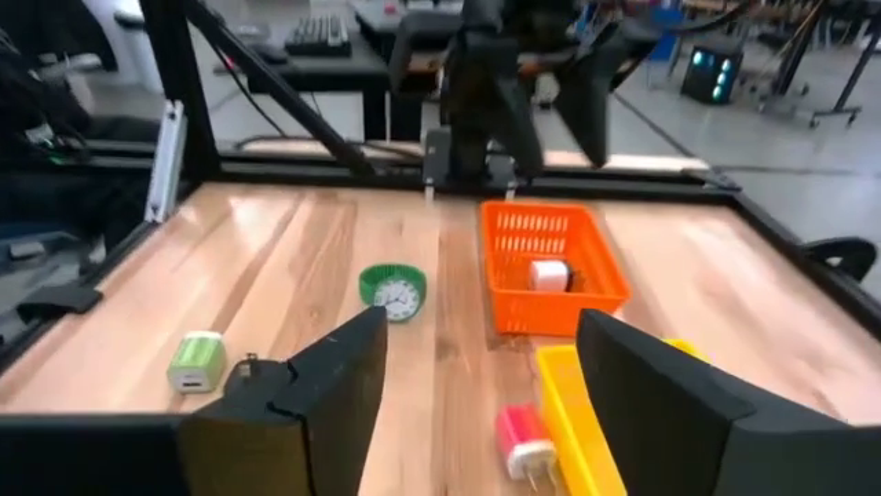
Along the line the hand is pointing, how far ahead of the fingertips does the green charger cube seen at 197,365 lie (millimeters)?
168 mm
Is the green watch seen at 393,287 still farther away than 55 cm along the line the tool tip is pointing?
no
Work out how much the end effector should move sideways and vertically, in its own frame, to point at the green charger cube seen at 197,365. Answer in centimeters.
18.2 cm left, then 12.9 cm down
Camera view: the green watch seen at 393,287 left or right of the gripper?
left
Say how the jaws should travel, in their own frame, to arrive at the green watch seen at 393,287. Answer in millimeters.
53 mm left, then 109 mm down, then 255 mm forward
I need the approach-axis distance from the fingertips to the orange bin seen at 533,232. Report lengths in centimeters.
37.0 cm
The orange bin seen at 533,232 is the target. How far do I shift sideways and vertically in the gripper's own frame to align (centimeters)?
8.8 cm right, then 9.6 cm down
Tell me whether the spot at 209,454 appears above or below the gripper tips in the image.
below
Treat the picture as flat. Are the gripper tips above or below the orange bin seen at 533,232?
below
